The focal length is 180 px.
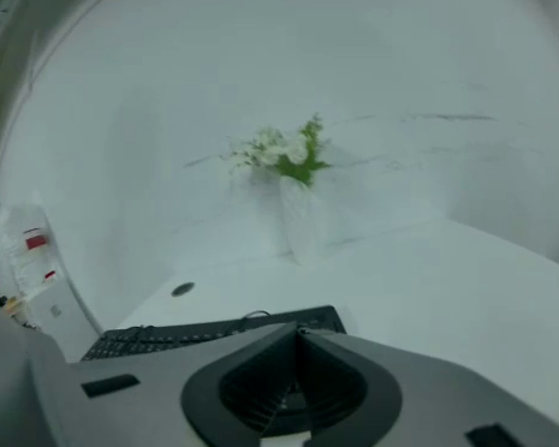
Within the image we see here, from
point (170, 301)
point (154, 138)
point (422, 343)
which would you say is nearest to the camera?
point (422, 343)

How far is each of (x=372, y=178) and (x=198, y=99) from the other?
1.744 feet

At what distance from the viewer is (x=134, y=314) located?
36.9cm

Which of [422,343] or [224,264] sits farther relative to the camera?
[224,264]

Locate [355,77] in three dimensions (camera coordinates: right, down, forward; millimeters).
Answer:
(194, -399, 395)

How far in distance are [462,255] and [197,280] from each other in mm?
645

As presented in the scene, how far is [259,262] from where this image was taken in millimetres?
498

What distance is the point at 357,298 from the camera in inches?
10.21

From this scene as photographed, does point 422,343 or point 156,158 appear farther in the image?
point 156,158

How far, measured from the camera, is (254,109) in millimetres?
445

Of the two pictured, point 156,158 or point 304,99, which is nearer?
point 304,99

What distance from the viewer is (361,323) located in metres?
0.209

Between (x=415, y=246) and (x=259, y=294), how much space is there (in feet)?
1.191

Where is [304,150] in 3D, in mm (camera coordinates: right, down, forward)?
(46, -137, 327)

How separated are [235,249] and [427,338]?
0.491 metres

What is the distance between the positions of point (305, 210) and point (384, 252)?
0.669 feet

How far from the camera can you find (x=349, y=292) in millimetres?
280

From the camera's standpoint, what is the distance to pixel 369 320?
21.0 centimetres

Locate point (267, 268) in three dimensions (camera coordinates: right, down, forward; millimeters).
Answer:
(-31, 114, 452)

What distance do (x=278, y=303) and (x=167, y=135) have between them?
1.821 feet

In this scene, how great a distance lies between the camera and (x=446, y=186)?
42.0 cm

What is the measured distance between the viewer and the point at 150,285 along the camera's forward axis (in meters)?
0.612

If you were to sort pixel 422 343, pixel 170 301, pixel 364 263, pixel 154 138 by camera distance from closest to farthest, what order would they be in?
pixel 422 343, pixel 364 263, pixel 170 301, pixel 154 138
